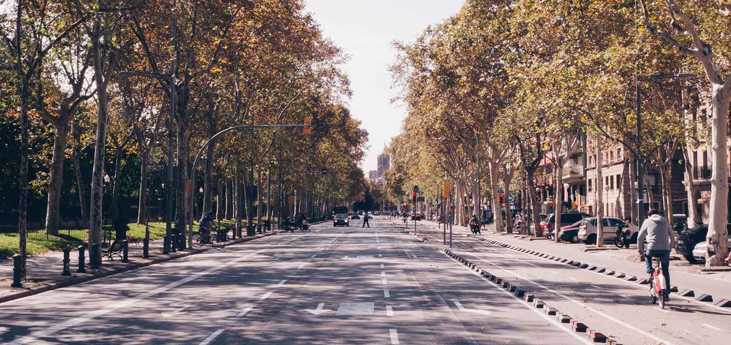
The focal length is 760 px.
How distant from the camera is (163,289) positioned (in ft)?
59.2

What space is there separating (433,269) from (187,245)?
66.2ft

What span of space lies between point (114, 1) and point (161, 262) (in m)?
10.9

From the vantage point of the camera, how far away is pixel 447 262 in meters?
27.5

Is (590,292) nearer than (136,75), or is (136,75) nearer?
(590,292)

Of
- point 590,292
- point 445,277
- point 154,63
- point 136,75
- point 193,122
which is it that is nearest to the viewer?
point 590,292

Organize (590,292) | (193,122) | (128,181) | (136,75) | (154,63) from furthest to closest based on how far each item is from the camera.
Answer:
1. (128,181)
2. (193,122)
3. (154,63)
4. (136,75)
5. (590,292)

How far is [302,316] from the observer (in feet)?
42.6

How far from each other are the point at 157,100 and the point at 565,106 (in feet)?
84.9

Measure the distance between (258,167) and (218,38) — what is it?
26.4 meters

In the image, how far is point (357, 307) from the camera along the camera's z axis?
14172 mm

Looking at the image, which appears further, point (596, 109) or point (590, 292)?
point (596, 109)

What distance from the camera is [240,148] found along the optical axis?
160 ft

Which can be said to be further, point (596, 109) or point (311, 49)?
point (311, 49)

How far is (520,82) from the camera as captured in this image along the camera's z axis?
33.5 meters

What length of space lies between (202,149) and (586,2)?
1869 cm

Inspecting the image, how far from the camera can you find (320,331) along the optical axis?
11.3 meters

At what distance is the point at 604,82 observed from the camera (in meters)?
27.0

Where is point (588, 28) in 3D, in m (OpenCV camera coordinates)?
(9.69, -6.28, 32.94)

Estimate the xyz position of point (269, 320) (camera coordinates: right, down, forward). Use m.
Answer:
(-1.59, 2.44, 12.51)

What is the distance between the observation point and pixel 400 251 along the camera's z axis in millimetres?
34125

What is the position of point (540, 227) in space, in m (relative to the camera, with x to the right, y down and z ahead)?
(12.24, 3.82, 53.00)

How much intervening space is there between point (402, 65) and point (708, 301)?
40.1 metres
